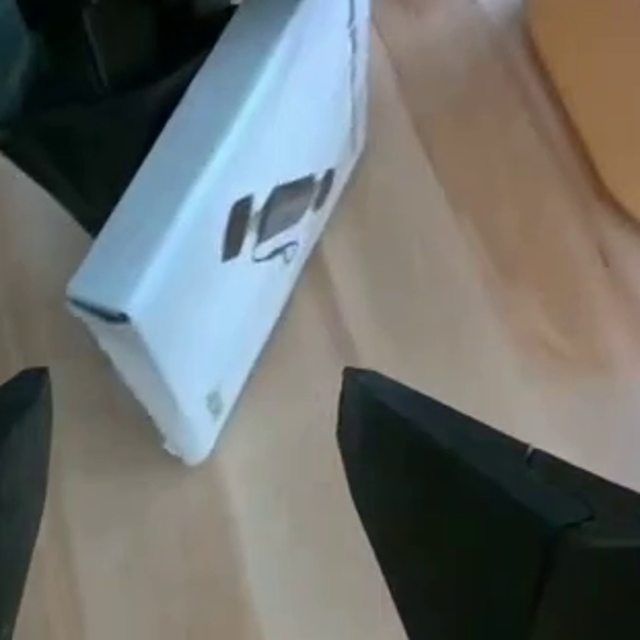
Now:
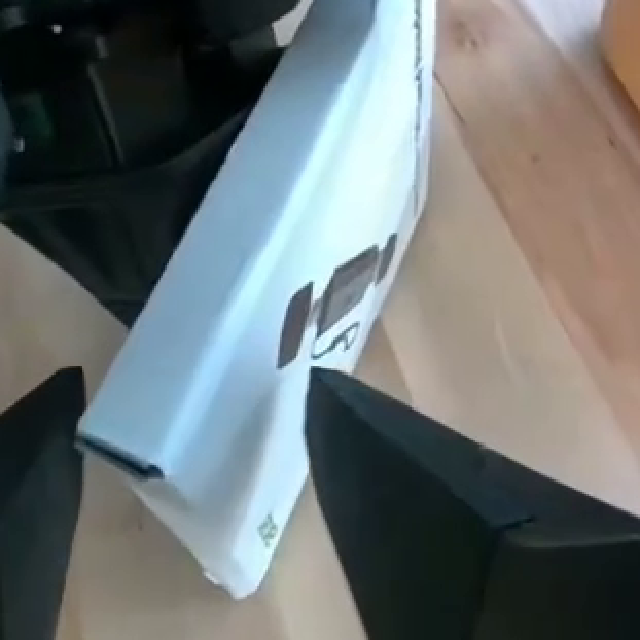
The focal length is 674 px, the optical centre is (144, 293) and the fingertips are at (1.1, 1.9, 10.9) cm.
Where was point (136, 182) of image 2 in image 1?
[114, 109]
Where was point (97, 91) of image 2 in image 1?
[88, 31]
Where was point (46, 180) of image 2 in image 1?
[48, 105]
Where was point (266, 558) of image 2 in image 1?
[214, 432]
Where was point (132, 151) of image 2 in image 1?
[114, 79]
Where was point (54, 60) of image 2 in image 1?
[56, 4]
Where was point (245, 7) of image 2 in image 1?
out of view
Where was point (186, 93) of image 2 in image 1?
[155, 38]
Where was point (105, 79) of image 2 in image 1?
[94, 21]
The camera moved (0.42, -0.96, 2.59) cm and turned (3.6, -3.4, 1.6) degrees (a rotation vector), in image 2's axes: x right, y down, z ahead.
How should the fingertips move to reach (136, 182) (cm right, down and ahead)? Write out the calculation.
In image 1: (114, 109)
Lens distortion: small
With the camera's turn undone = (114, 109) rotated by (-3.6, 3.4, -1.6) degrees = (150, 154)
Parallax in y = 154 − 182 = -28 px
Pixels from centre = 154 − 293 = -139 px
Depth = (focal length × move down − pixels from centre × move ahead) / parallax = (674 × (-0.96) − (-139) × 2.59) / (-28) = (-647.04 − (-360.01)) / (-28) = -287.03 / (-28) = 10.3 cm
Right of the camera = (x − centre x) × depth / focal length = (136 − 144) × 10.3 / 674 = -0.1 cm
Down from the camera = (y − centre y) × depth / focal length = (182 − 293) × 10.3 / 674 = -1.7 cm
From the fingertips = (right, down, depth) − fingertips = (-0.1, -1.7, 10.3) − (1.1, 1.9, 10.9) = (-1.2, -3.6, -0.6) cm
If I closed now, would that point be between the fingertips? no
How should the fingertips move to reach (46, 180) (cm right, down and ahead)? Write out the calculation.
In image 1: (48, 105)
Lens distortion: small
With the camera's turn undone = (48, 105) rotated by (-3.6, 3.4, -1.6) degrees = (85, 153)
Parallax in x = 85 − 46 = 39 px
Pixels from centre = 85 − 144 = -59 px
Depth = (focal length × move right − pixels from centre × move ahead) / parallax = (674 × 0.42 − (-59) × 2.59) / 39 = (283.08 − (-152.81)) / 39 = 435.89 / 39 = 11.2 cm
Right of the camera = (x − centre x) × depth / focal length = (46 − 144) × 11.2 / 674 = -1.6 cm
Down from the camera = (y − centre y) × depth / focal length = (180 − 293) × 11.2 / 674 = -1.9 cm
From the fingertips = (right, down, depth) − fingertips = (-1.6, -1.9, 11.2) − (1.1, 1.9, 10.9) = (-2.7, -3.8, 0.3) cm
If I closed now, would that point be between the fingertips? no
